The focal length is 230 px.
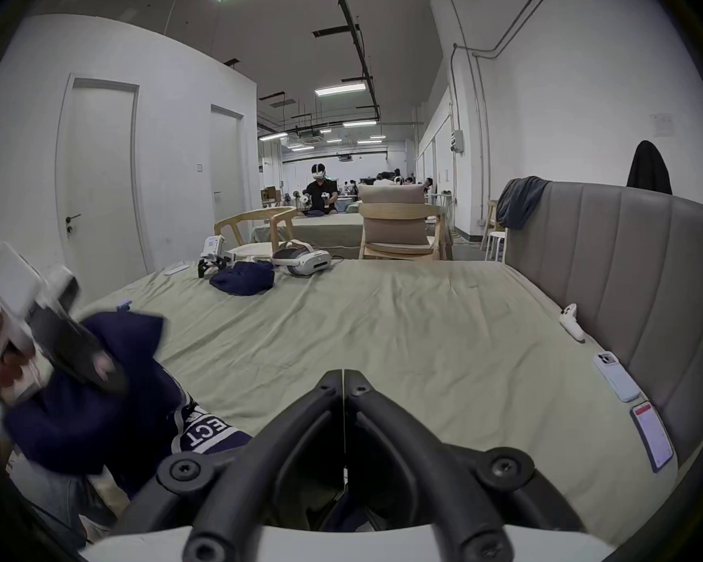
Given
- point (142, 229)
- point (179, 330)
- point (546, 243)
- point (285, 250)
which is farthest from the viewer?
point (142, 229)

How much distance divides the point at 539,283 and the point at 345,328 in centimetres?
70.0

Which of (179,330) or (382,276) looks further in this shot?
(382,276)

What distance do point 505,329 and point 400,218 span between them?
90.9cm

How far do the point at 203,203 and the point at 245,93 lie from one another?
84.54 inches

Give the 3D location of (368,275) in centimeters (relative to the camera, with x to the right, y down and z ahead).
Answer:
(6.4, -2.0, 86.8)

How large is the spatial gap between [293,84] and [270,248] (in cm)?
823.0

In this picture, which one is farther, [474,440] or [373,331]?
[373,331]

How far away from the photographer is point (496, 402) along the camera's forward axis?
297 millimetres

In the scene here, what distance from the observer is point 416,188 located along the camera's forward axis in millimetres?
1168

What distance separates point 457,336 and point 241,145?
12.938 ft

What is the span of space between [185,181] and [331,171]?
20.002ft

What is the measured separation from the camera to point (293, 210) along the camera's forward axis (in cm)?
150.4

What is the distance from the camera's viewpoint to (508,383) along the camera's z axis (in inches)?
12.85

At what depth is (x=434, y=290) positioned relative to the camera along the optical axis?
712 millimetres

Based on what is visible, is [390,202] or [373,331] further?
[390,202]

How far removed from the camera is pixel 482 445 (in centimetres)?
23.4

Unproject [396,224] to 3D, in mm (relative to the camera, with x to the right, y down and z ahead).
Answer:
(270, -332, 1332)

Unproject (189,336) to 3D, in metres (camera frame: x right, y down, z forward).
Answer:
(-0.413, 0.148, 0.491)

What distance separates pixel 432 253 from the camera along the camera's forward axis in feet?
4.529

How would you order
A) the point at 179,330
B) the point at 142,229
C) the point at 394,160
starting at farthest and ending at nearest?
the point at 394,160 > the point at 142,229 > the point at 179,330

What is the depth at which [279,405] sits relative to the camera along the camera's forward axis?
330 mm

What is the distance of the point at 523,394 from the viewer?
0.294 meters
